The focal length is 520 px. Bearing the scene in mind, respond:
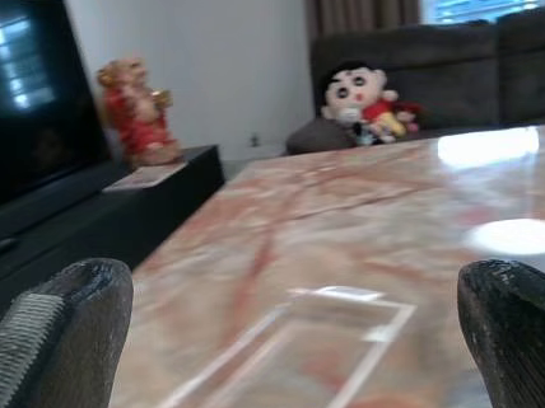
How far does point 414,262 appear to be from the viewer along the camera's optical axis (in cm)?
49.8

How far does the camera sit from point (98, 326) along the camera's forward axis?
0.081 m

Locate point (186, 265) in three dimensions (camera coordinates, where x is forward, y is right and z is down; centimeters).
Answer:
(58.8, -9.9, 7.1)

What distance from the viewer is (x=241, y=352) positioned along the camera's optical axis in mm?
393

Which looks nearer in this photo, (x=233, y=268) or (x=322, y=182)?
(x=233, y=268)

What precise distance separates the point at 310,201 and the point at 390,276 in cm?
28.5

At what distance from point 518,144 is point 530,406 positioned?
2.837 feet

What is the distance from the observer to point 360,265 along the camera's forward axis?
51.1 cm

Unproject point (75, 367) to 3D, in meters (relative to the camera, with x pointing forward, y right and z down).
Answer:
(0.071, -0.028, 0.023)

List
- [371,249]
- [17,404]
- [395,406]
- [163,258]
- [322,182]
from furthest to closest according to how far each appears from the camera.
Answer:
[322,182], [163,258], [371,249], [395,406], [17,404]

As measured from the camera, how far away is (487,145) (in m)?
0.875

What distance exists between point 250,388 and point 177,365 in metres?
0.073

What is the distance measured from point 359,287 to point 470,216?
19.5 centimetres

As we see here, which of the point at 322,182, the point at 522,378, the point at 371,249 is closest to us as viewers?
the point at 522,378

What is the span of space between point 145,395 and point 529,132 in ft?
2.648

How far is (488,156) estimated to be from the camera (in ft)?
2.665

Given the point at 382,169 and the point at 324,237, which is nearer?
the point at 324,237

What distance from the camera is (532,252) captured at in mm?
175

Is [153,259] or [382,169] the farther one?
[382,169]

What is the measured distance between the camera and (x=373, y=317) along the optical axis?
0.410 meters

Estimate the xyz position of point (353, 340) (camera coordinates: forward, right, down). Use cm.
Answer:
(38.3, 6.0, 10.2)

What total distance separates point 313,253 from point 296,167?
415mm

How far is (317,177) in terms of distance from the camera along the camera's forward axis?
868 millimetres
